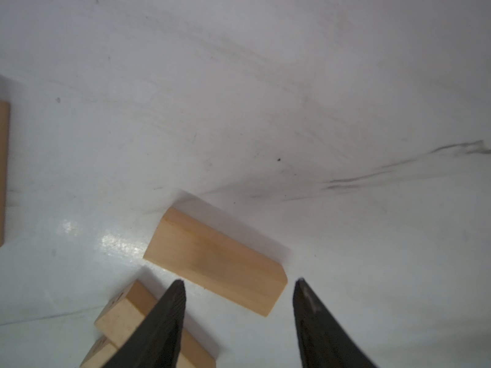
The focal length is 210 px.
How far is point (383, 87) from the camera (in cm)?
11.2
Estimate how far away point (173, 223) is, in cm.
10.4
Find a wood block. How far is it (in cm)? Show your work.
Pixel: (188, 248)
Endpoints: (155, 231), (281, 293)
Span in the image = √((281 - 155)² + (293 - 231)²) = 140 px
Real span ≈ 7.5 cm
Depth = focal length · real span / span in the image = 210 · 7.5 / 140 = 11.2 cm
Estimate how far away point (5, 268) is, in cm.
11.7
